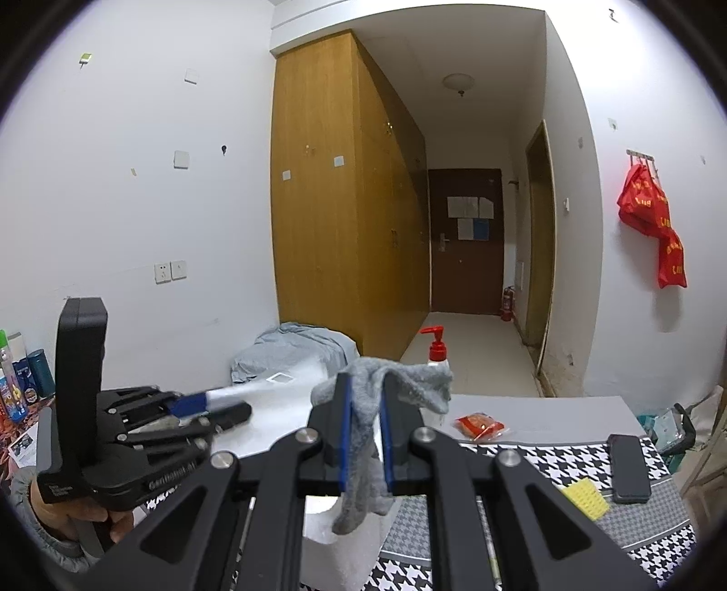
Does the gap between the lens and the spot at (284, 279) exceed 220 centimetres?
no
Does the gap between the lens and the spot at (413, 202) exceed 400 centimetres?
no
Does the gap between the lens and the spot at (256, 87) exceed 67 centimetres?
yes
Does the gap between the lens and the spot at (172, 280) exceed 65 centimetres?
yes
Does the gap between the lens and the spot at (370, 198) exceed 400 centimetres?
no
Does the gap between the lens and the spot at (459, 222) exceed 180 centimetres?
yes
